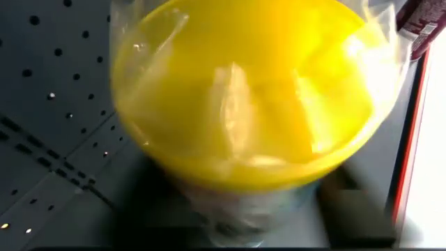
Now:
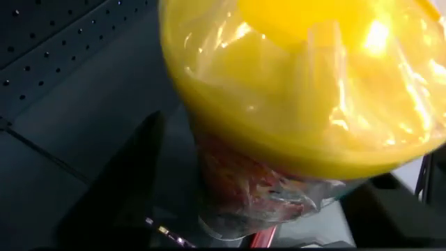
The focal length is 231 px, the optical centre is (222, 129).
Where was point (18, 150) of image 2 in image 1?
[102, 213]
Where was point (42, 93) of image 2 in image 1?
[120, 147]
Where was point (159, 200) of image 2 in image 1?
out of view
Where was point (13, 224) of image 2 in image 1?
out of view
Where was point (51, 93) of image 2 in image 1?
[128, 147]
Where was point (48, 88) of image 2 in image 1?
[125, 141]
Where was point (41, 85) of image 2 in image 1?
[120, 140]
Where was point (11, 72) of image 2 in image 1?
[99, 133]
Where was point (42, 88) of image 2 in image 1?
[120, 142]
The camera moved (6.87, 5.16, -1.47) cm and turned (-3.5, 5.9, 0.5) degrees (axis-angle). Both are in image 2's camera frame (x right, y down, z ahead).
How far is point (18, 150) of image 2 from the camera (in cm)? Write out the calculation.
Same point in image 1: (102, 213)
Lens distortion: small
Without the rotation = (102, 213) rotated by (3.5, -5.9, -0.5) degrees = (74, 203)
Disparity in x = 74 - 18 = 56 px
Pixels from centre = 74 - 222 = -148 px
Depth = (focal length * move right - pixels from centre * move ahead) / disparity = (231 * 6.87 - (-148) * (-1.47)) / 56 = (1586.97 - 217.56) / 56 = 1369.41 / 56 = 24.5 cm
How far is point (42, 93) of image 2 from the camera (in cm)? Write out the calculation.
Same point in image 1: (120, 147)
Lens distortion: small
Without the rotation = (120, 147) rotated by (3.5, -5.9, -0.5) degrees = (91, 134)
Disparity in x = 91 - 42 = 49 px
Pixels from centre = 91 - 222 = -131 px
Depth = (focal length * move right - pixels from centre * move ahead) / disparity = (231 * 6.87 - (-131) * (-1.47)) / 49 = (1586.97 - 192.57) / 49 = 1394.4 / 49 = 28.5 cm
